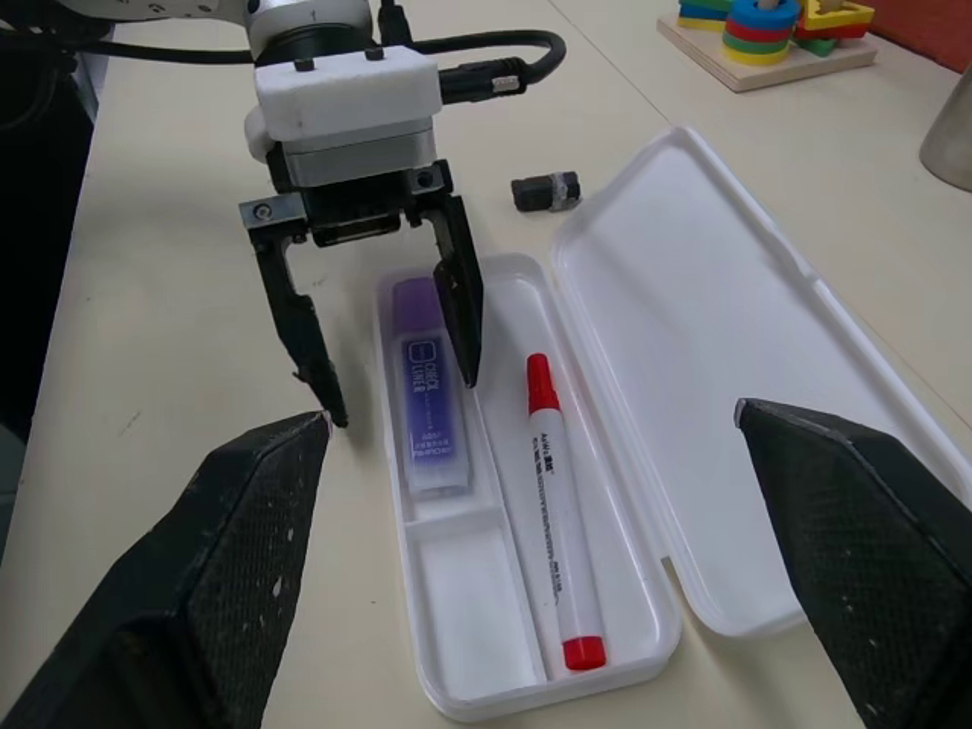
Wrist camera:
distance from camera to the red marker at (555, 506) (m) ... 0.245
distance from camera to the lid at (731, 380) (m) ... 0.218
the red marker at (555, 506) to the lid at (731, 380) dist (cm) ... 8.5
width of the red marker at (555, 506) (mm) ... 15
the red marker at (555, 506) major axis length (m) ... 0.135
